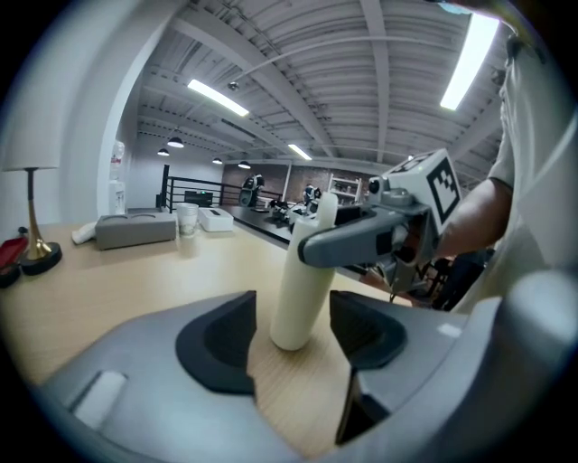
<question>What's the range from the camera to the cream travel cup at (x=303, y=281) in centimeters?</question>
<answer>12.4 cm or so.</answer>
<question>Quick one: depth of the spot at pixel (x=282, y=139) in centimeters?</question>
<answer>409.0 cm.</answer>
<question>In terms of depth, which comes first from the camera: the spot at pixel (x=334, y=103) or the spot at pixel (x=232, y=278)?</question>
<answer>Looks like the spot at pixel (x=232, y=278).</answer>
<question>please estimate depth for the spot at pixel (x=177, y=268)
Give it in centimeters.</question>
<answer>Somewhere near 24.6 cm.</answer>
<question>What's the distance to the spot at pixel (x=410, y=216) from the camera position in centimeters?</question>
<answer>About 9.8 cm from the camera.</answer>
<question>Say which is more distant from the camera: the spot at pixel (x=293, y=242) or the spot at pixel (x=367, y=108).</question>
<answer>The spot at pixel (x=367, y=108) is the more distant one.</answer>
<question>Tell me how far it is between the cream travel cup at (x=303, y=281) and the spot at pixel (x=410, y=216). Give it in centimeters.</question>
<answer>Somewhere around 11.6 cm.</answer>
